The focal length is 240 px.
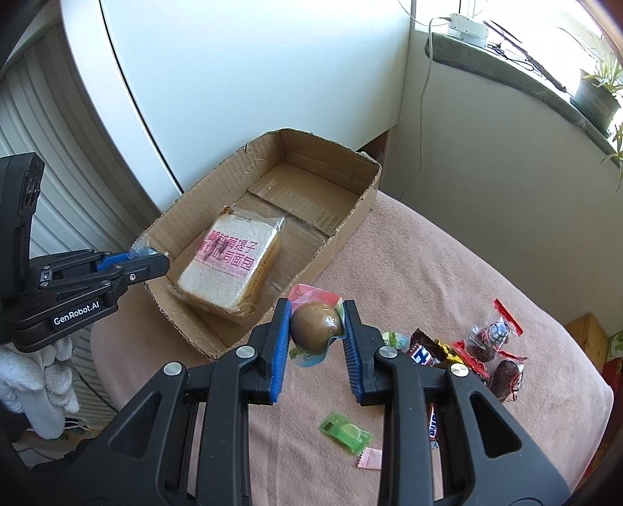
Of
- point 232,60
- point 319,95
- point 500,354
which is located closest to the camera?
point 500,354

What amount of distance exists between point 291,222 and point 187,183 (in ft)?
0.483

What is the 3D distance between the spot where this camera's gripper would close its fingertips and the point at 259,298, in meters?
0.116

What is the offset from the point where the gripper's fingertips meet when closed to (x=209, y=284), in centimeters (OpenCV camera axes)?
(-9.7, -0.3, 7.4)

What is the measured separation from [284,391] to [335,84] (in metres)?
0.463

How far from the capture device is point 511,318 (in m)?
0.194

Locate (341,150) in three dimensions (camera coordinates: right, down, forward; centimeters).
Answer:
(3.3, -11.8, 27.2)

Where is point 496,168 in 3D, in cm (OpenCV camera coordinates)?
(48.1, -21.0, 47.1)

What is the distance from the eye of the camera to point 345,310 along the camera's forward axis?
0.110 metres

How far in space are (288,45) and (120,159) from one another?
260 millimetres

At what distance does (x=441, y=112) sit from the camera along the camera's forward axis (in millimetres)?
486

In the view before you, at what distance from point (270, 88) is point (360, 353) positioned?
1.104 feet

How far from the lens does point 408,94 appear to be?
52.3cm

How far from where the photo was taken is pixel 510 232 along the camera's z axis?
1.785 ft

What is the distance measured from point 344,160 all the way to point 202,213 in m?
0.183

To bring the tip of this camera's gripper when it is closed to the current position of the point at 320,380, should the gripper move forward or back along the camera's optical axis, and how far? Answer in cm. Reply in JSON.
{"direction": "forward", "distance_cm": 6.4}

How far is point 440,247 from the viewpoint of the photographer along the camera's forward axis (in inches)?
10.30

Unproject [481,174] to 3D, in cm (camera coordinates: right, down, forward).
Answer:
(45.9, -20.4, 51.7)

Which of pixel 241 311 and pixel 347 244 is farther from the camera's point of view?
pixel 347 244

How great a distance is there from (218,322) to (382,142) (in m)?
0.714

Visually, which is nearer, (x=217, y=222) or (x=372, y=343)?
(x=372, y=343)

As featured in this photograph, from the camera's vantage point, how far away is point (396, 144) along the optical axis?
0.677 m

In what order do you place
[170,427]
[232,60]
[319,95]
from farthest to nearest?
[319,95]
[232,60]
[170,427]

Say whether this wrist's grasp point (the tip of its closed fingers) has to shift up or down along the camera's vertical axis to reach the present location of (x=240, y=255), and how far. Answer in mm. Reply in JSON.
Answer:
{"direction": "up", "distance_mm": 30}

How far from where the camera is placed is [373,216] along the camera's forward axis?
0.289m

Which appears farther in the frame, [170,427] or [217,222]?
[217,222]

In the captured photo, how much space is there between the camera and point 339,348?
0.209 metres
